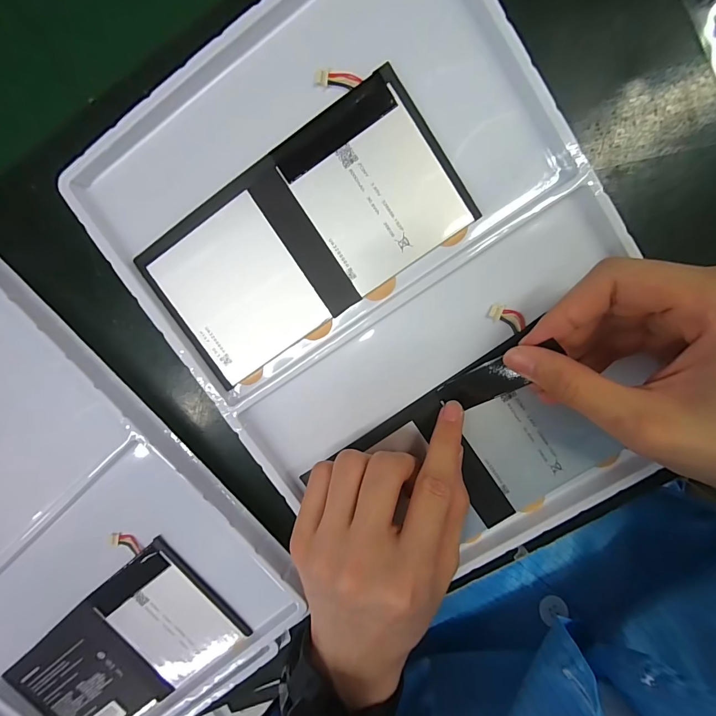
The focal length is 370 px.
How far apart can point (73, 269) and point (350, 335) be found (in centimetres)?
19.4

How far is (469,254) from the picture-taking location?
8.10 inches

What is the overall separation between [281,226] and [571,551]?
296 millimetres

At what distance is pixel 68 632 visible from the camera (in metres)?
0.267

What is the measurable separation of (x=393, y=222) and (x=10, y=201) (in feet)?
0.830

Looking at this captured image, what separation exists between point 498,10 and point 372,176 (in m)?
0.094

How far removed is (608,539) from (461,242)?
0.757 feet

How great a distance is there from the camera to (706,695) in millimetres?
153

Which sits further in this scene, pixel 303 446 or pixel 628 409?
pixel 303 446

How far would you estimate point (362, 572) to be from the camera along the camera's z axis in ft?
0.539

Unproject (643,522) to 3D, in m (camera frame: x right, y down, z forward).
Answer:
(0.190, 0.109, 0.245)

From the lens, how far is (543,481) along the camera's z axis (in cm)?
22.1

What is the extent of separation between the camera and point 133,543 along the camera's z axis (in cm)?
25.3

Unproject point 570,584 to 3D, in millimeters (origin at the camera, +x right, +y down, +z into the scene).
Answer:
(149, 158, 258)

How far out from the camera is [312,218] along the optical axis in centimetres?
20.4

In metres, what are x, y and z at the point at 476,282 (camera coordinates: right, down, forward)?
(0.067, -0.043, 0.208)

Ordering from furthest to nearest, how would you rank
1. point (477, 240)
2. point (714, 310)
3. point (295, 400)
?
point (295, 400) → point (477, 240) → point (714, 310)

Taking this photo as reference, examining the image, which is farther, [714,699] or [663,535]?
[663,535]

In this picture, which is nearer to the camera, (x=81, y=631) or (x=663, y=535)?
(x=663, y=535)

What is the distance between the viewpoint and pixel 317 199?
0.663 ft

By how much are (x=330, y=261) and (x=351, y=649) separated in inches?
8.17

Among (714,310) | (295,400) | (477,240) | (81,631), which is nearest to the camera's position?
(714,310)

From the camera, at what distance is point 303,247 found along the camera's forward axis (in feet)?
0.674
